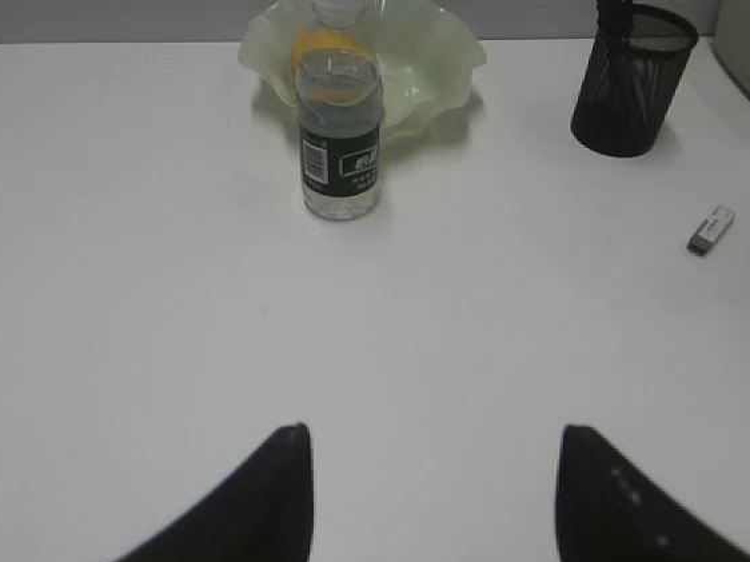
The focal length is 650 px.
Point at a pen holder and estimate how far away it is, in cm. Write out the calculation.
Location: (619, 87)
Edge pixels: (589, 63), (671, 97)
Size in pixels = √((671 - 589)² + (97 - 63)²) = 89 px
True size ≈ 7.4 cm
Depth = focal length · true size / size in pixels = 650 · 7.4 / 89 = 54.0 cm
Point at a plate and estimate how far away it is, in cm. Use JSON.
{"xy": [433, 74], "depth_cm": 63.5}
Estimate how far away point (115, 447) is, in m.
0.368
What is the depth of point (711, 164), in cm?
58.9
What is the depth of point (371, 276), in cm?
46.8
